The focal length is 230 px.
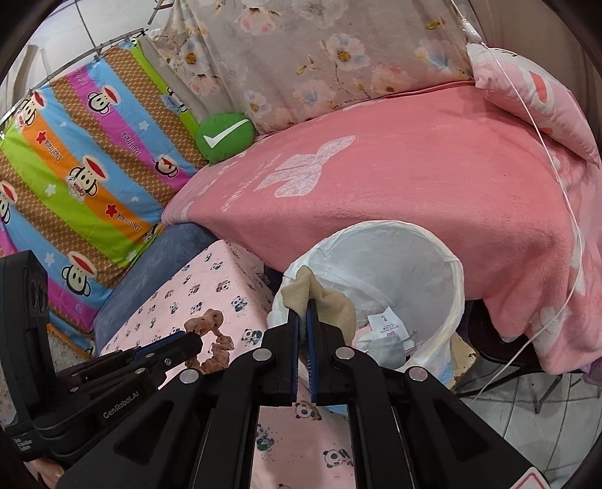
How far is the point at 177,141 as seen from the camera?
108.6 centimetres

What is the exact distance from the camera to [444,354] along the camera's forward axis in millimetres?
198

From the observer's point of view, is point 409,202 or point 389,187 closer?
point 409,202

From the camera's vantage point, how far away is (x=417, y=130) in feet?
1.41

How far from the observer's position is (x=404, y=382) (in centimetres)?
6.5

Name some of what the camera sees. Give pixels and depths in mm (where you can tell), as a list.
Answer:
- white-lined trash bin (444, 263): 252 mm
- green check-mark pillow (226, 137): 1160 mm
- white paper tag (388, 325): 426 mm
- beige knotted cloth (331, 301): 143 mm
- tiled floor (527, 414)

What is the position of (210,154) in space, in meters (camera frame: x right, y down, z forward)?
(-0.542, -0.582, 1.207)

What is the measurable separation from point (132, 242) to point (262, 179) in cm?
83.4

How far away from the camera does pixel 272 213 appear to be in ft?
1.62

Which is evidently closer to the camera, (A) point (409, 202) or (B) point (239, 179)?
(A) point (409, 202)

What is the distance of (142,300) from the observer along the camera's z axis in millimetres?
700

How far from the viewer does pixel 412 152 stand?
383mm

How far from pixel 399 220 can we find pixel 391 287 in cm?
15.7

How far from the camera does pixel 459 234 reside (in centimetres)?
26.4

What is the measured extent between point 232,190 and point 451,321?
0.69 meters

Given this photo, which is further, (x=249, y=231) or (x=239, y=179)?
(x=239, y=179)

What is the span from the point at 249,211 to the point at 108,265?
2.952 ft

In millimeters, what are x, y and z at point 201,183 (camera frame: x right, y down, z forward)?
(-513, -355, 1071)
